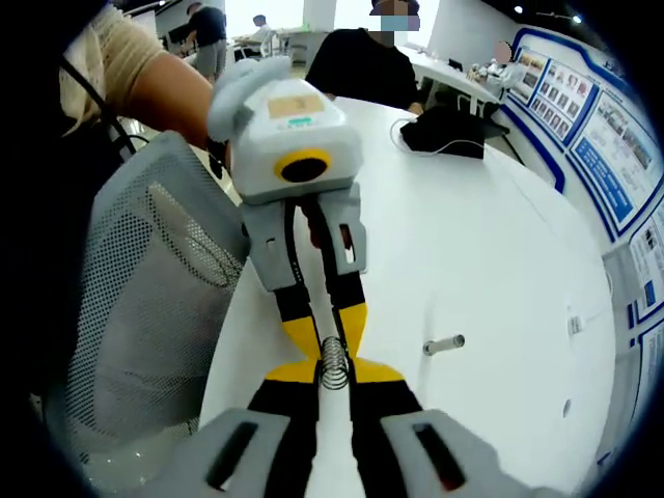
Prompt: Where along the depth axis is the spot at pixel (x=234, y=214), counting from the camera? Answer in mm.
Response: The spot at pixel (x=234, y=214) sits about 224 mm away.

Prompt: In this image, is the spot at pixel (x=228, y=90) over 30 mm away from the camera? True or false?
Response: True.

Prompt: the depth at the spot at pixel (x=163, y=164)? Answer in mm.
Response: Roughly 139 mm from the viewpoint.

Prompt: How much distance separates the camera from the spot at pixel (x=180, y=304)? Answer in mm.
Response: That's 203 mm.

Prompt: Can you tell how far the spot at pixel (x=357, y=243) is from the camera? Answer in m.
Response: 0.151 m from the camera.

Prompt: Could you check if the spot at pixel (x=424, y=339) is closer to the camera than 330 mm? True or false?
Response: True.

